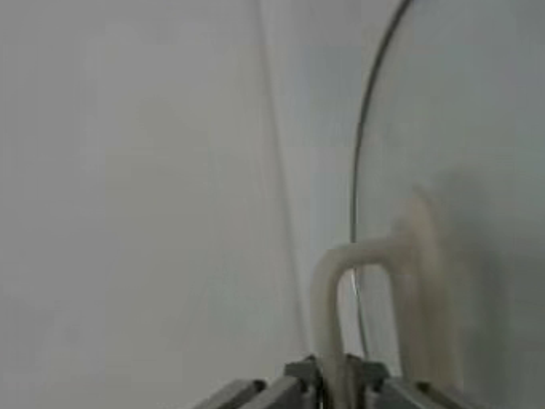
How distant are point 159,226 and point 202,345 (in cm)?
12.7

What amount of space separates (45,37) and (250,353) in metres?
0.363

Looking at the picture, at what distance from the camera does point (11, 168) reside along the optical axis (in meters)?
0.513

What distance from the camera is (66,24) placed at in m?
0.524

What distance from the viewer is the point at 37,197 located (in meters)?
0.515

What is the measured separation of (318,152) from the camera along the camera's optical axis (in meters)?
0.405

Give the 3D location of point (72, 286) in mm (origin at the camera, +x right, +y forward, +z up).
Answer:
(-191, 515, -80)

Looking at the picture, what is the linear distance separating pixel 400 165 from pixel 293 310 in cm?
29.6

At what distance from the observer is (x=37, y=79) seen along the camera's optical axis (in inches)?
20.46

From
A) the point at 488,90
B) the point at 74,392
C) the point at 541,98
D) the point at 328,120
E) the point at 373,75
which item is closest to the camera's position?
the point at 541,98

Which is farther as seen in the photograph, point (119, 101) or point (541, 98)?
point (119, 101)

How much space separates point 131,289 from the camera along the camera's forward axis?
521mm

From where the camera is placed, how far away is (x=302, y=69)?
1.378ft

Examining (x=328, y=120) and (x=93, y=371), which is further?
(x=93, y=371)

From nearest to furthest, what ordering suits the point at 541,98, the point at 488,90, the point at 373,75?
1. the point at 541,98
2. the point at 488,90
3. the point at 373,75

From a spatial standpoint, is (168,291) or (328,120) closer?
(328,120)

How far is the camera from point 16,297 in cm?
50.8

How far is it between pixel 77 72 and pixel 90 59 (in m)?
0.017

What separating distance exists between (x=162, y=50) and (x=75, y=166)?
14.1 cm

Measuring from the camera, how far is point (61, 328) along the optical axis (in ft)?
1.679

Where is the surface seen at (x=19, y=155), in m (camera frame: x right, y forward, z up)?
(-0.236, 0.515, 0.045)

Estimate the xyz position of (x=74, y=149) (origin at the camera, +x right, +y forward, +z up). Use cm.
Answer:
(-18.8, 52.1, 5.2)

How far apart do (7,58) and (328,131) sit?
32.9 centimetres
